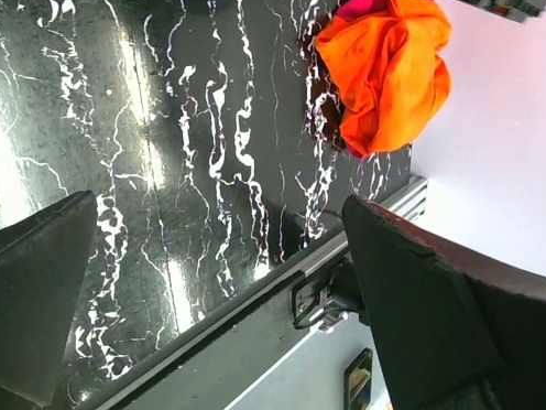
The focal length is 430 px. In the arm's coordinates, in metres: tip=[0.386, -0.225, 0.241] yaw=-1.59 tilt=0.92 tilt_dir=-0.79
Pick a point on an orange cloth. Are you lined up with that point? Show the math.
Orange cloth: pixel (386, 68)
Going straight down, the gripper lands at: (13, 114)
Offset right in the picture ≈ 0.414 m
Offset up in the picture ≈ 0.019 m
Picture right, in the arm's axes = (cos(yaw), sin(yaw)) = (cos(-1.59), sin(-1.59)) = (-0.019, -1.000)
Picture up, in the arm's axes = (-sin(yaw), cos(yaw)) = (1.000, -0.019)
Move = offset right × picture right + offset up × picture up = 0.414 × (-0.019, -1.000) + 0.019 × (1.000, -0.019) = (0.011, -0.414) m
Goal = tip + move = (0.386, -0.225) + (0.011, -0.414) = (0.397, -0.639) m
Distance to move = √(0.011² + (-0.414)²) = 0.414 m
Lined up (within 0.02 m)? 0.414 ≥ 0.02, so no
